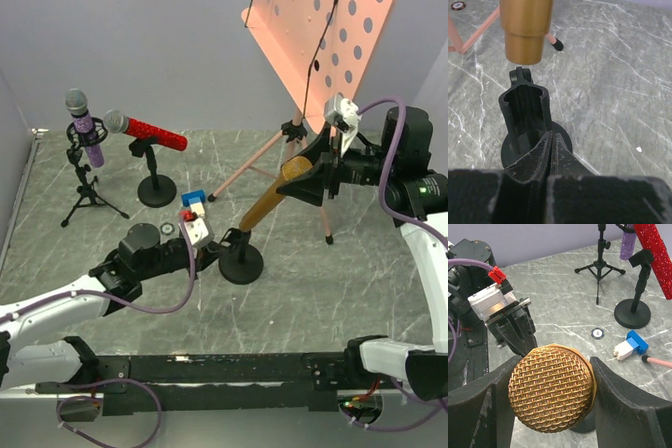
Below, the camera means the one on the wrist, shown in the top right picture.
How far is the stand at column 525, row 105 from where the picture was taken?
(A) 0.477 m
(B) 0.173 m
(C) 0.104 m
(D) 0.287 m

B

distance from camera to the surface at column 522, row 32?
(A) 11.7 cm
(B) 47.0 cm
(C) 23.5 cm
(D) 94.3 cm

A

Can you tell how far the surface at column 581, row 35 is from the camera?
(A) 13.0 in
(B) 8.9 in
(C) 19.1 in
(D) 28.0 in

C

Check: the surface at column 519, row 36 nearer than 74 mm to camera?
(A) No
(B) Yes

A

